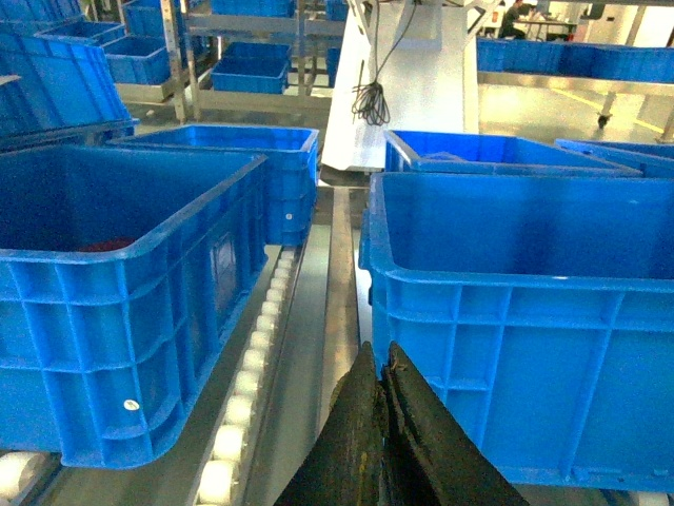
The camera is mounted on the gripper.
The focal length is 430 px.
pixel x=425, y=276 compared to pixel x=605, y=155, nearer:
pixel x=425, y=276
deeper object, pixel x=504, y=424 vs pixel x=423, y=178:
pixel x=423, y=178
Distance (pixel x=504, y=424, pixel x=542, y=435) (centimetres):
2.8
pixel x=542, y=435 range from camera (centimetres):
28.0
